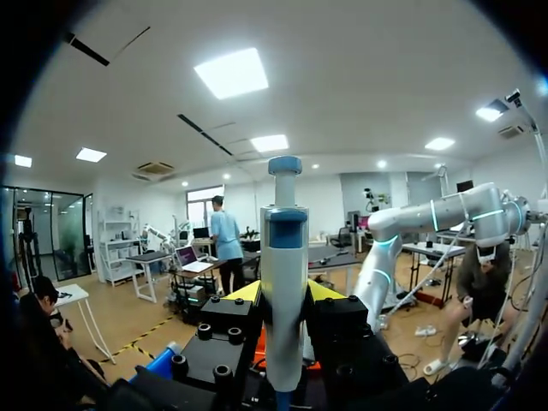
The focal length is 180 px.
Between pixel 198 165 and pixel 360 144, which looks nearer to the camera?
pixel 360 144

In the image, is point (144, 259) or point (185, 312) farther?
point (144, 259)

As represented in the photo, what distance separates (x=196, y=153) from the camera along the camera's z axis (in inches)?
121.38

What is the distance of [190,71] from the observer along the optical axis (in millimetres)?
1125

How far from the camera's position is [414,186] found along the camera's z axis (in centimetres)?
495.1

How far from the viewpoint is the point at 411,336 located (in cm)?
115.2

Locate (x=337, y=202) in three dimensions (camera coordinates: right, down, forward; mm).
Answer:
(1666, -350, 5322)

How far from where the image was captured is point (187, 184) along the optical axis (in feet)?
16.04

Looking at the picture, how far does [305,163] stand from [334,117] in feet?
6.58

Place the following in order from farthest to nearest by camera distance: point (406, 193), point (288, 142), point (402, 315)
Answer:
1. point (406, 193)
2. point (288, 142)
3. point (402, 315)

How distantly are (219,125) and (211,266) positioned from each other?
1914 millimetres

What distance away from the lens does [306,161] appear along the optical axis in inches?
160.72

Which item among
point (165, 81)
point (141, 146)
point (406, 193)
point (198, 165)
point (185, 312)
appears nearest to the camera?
point (165, 81)

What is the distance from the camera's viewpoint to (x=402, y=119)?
2.09 m

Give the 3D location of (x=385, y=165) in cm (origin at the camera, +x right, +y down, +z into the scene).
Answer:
(295.9, -139.2, 449.5)

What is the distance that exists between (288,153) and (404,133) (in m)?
2.42

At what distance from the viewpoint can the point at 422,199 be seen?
486.8 centimetres

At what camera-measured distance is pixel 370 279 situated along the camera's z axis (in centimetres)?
42.5

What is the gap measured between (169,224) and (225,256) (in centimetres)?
409.9

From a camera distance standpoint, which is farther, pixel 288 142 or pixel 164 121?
pixel 288 142

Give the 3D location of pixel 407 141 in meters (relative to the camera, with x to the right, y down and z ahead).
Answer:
(2.533, -1.475, 2.850)

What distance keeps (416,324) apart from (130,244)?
18.791 feet

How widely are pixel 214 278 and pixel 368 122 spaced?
135.71 inches
